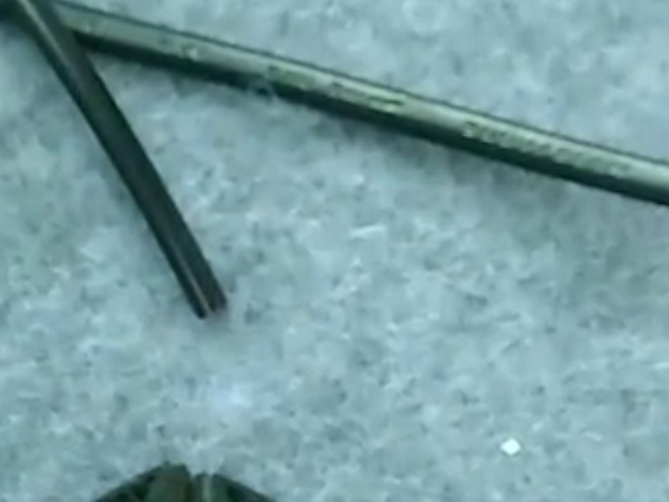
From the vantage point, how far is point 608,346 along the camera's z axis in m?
0.123

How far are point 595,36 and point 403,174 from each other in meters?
0.030

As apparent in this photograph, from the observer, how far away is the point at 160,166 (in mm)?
122

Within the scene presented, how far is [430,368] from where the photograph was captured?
12.2cm

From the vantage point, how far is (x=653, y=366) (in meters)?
0.123

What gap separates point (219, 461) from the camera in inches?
4.79

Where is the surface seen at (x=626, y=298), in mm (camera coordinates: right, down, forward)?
(37, 6, 123)

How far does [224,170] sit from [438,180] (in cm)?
2.8

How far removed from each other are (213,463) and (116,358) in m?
0.019

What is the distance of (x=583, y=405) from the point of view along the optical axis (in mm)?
122

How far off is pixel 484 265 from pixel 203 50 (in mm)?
45

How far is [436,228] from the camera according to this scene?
0.402ft

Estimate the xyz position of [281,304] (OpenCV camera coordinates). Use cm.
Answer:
(-0.7, 0.7, 12.2)

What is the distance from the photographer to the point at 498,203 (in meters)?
0.123

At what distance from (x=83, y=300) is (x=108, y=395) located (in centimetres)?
1.3

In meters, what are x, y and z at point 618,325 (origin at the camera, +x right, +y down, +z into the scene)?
(0.036, 0.010, 0.123)

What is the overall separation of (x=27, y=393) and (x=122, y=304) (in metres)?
0.017

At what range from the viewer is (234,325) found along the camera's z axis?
12.2cm
